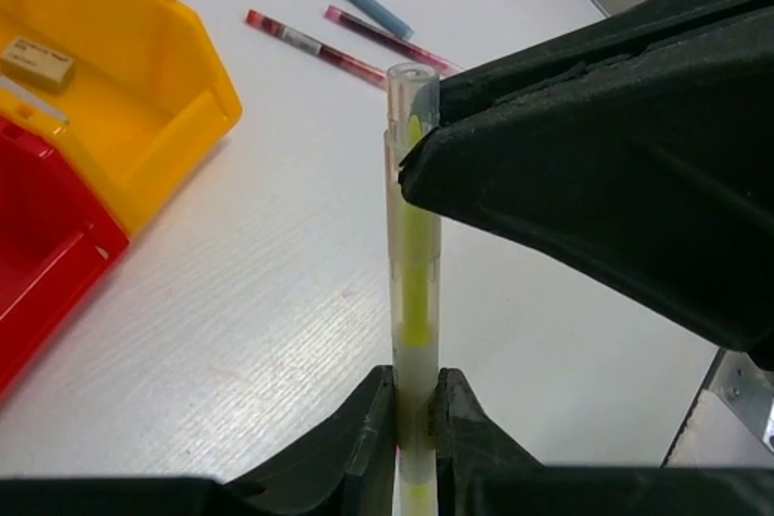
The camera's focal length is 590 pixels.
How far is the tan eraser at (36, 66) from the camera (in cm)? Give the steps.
True span ≈ 2.4 cm
Edges: (30, 83), (44, 46)
Apparent span = √((44 − 30)² + (83 − 46)²) = 40 px
Depth = focal length × true span / apparent span = 590 × 2.4 / 40 = 35.4 cm
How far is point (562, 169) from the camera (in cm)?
8.9
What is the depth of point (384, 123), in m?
0.460
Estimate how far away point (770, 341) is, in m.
0.113
